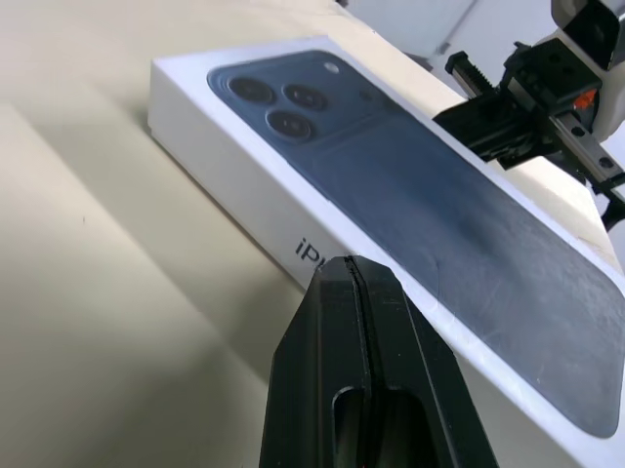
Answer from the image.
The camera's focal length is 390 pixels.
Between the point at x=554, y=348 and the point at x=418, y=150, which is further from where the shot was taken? point at x=418, y=150
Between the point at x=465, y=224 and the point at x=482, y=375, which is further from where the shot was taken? point at x=465, y=224
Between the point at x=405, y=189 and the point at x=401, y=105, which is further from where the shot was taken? point at x=401, y=105
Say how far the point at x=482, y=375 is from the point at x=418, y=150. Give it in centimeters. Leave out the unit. 9.5
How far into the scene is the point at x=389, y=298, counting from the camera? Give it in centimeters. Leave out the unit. 7.2
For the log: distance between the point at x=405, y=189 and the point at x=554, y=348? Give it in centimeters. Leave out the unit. 6.6
